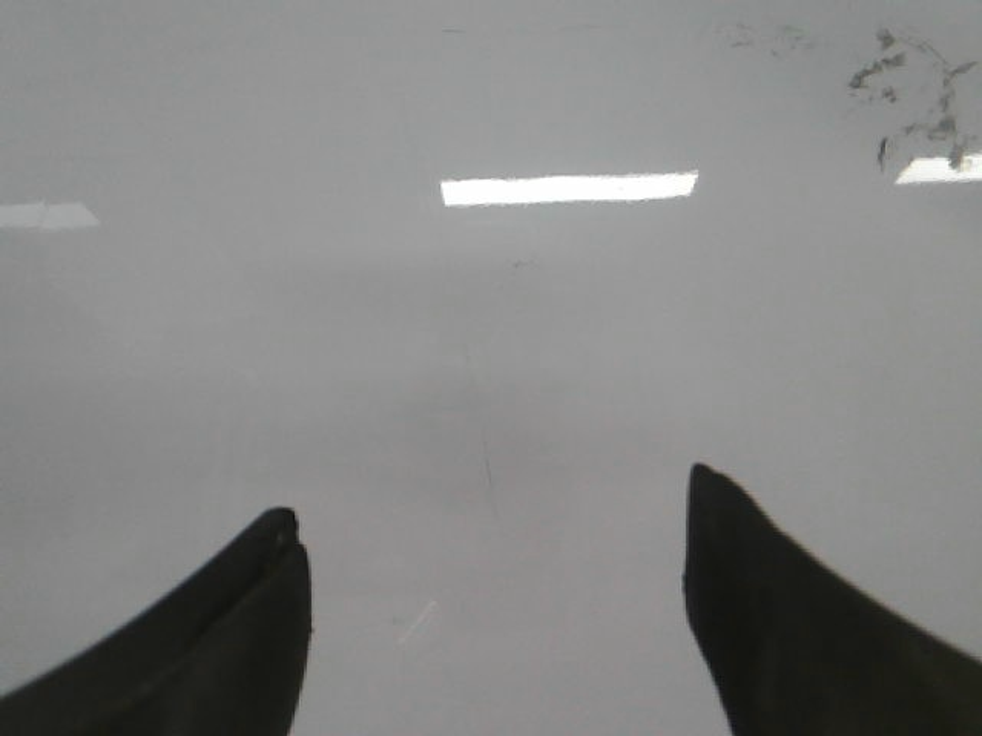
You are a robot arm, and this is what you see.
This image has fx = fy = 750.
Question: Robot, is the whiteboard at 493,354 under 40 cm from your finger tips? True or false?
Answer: True.

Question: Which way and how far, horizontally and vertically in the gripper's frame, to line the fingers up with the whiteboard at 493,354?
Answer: Left 0.1 cm, down 4.8 cm.

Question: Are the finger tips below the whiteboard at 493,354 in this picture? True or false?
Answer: True.

